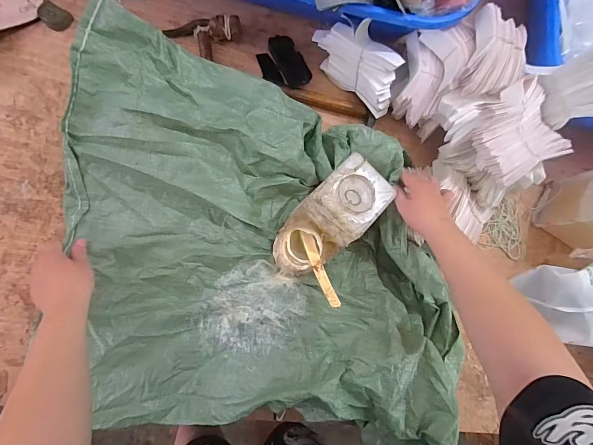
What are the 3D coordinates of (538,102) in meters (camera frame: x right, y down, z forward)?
(0.403, -0.199, 0.546)

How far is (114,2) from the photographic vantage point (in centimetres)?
48.6

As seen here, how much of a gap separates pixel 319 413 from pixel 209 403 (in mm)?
180

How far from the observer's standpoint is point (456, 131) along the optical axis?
0.580 m

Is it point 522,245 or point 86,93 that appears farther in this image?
point 522,245

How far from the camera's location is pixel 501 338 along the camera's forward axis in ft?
1.218

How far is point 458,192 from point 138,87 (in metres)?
0.560

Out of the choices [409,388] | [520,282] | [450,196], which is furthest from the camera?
[520,282]

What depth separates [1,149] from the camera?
0.580 m

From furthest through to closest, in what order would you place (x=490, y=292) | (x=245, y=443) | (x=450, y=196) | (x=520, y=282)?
(x=245, y=443) > (x=520, y=282) > (x=450, y=196) > (x=490, y=292)

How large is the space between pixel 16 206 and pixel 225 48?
45.3cm

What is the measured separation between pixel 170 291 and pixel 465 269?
1.479ft

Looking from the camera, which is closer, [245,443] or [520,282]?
[520,282]

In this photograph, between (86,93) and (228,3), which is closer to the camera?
(86,93)

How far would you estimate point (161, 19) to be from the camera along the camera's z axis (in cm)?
65.2

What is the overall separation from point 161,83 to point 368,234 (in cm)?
43.7

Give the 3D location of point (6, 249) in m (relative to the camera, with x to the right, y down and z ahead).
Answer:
(-0.456, 0.043, 0.560)

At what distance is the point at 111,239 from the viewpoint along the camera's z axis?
1.844 ft

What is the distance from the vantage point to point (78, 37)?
489mm

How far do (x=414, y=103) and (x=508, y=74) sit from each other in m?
0.154

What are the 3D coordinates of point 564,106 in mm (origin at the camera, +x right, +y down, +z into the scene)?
(453, -196, 553)

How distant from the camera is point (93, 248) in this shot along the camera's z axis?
1.814 ft

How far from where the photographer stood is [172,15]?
2.165ft
